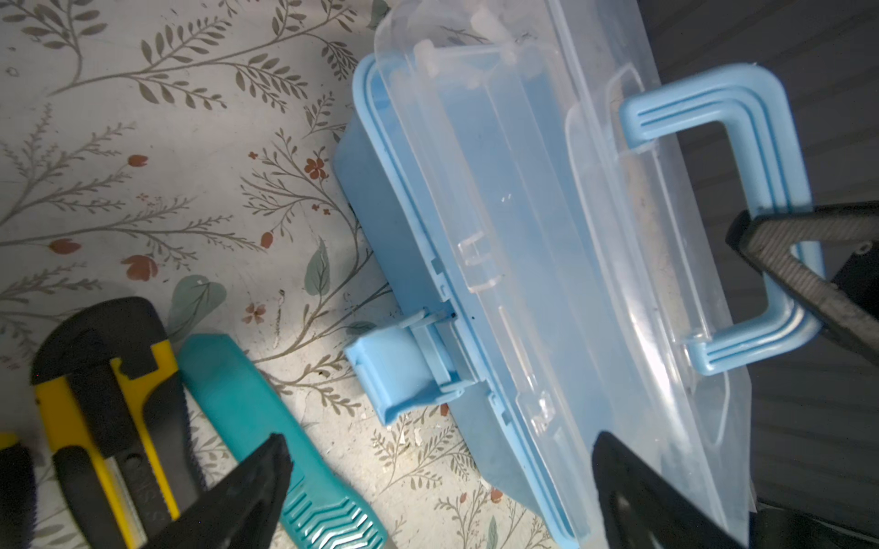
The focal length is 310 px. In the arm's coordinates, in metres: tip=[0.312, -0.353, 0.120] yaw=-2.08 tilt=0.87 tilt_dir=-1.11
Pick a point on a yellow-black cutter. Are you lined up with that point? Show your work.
Yellow-black cutter: at (109, 408)
Where the gripper would land if it went straight down: (336, 403)
Error right in the picture ≈ -0.092 m
Error up in the picture ≈ 0.008 m
Picture right, in the arm's axes = (cos(yaw), sin(yaw)) = (cos(-2.08), sin(-2.08)) = (-0.487, -0.873)
Picture up, in the arm's axes = (-sin(yaw), cos(yaw)) = (0.873, -0.487)
Move = error right · picture right + error up · picture up = -0.092 · (-0.487, -0.873) + 0.008 · (0.873, -0.487) = (0.052, 0.076) m
Target = tip + move = (0.312, -0.353) + (0.052, 0.076) = (0.364, -0.277) m
Length of the move = √(0.052² + 0.076²) = 0.092 m
Lined up (within 0.02 m)? 0.092 ≥ 0.02, so no
